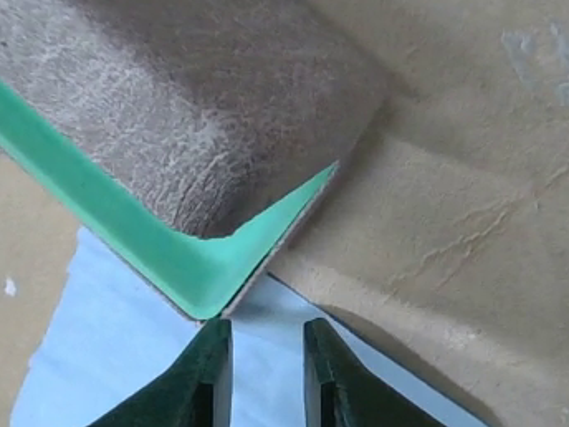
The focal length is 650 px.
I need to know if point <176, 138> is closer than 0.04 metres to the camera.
No.
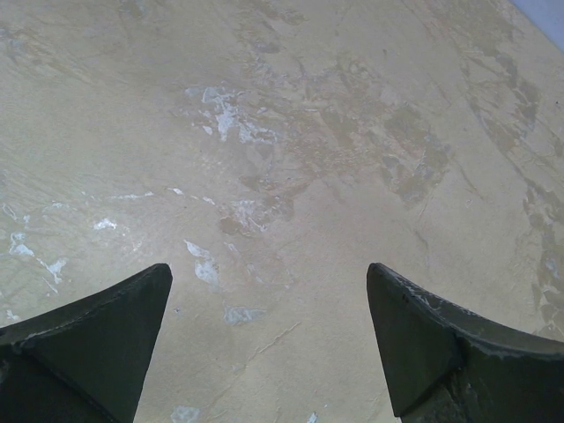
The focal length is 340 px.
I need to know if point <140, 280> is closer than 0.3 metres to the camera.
Yes.
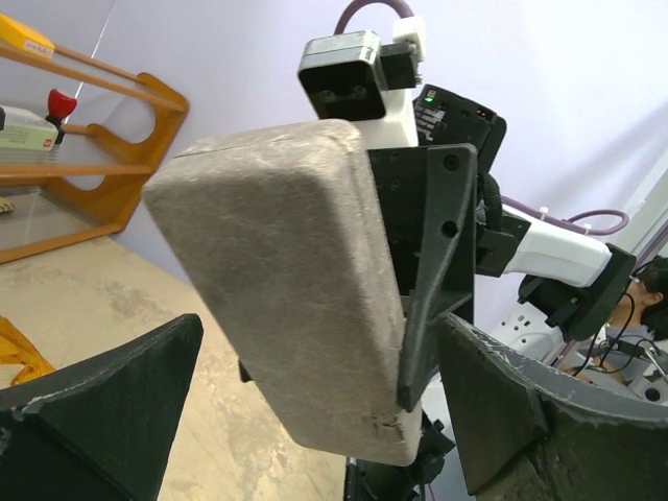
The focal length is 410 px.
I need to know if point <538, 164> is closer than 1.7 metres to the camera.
Yes.
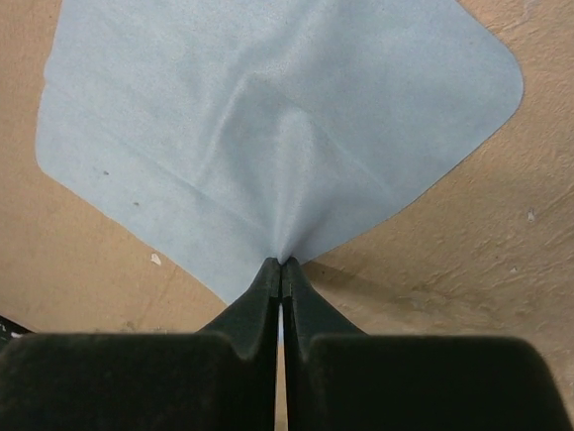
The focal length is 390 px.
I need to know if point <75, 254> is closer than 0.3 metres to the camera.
Yes.
